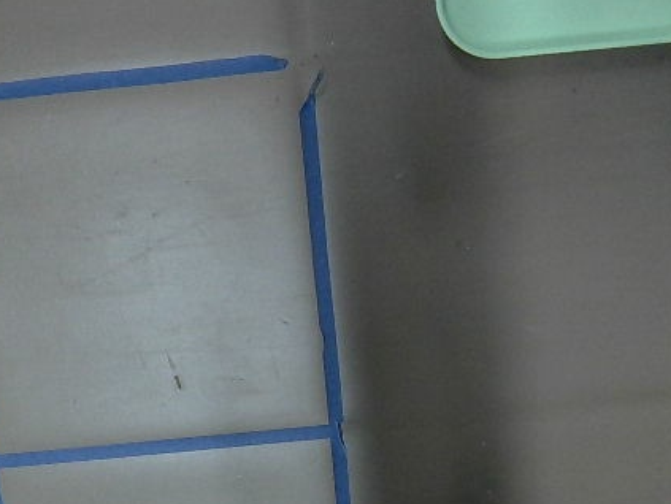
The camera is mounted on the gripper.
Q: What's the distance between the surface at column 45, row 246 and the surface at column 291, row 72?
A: 186 millimetres.
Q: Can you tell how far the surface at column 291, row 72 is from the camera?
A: 445 millimetres.
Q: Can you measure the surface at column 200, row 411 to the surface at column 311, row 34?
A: 246 millimetres.
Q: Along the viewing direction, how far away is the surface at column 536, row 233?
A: 464 millimetres.
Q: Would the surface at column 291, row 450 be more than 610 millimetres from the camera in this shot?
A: No.
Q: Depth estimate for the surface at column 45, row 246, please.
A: 454 millimetres.
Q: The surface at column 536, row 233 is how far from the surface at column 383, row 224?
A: 96 millimetres.
